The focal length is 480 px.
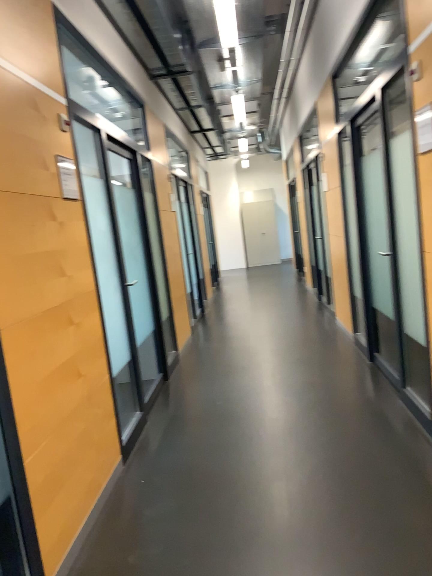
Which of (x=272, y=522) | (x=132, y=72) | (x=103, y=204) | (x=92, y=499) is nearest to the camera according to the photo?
(x=272, y=522)

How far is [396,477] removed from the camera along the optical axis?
94.2 inches

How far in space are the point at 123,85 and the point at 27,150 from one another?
241cm

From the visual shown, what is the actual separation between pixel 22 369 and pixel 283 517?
1.32 m

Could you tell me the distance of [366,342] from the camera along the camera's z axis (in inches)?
166

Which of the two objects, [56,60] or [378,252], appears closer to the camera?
[56,60]

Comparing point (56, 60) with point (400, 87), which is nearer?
point (56, 60)

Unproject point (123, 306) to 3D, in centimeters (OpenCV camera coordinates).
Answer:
(-65, 14, 335)

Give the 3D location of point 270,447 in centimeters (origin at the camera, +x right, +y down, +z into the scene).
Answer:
(31, 95, 284)

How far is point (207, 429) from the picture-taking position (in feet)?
10.5

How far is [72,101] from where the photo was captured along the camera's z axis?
8.83ft

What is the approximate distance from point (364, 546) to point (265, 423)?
129cm

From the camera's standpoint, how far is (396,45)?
2.74 metres

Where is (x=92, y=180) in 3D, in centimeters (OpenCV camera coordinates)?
(-78, -67, 302)

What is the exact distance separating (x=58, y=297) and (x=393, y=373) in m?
2.38

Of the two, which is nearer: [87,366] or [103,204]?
[87,366]

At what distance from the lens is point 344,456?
2637 mm

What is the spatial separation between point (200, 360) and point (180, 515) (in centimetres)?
263

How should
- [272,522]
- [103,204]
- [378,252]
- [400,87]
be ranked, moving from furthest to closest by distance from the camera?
[378,252]
[103,204]
[400,87]
[272,522]

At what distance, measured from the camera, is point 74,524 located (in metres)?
2.13

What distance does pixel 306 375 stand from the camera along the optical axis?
4035 mm

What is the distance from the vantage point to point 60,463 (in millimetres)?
2039

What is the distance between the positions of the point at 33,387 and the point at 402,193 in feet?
7.47
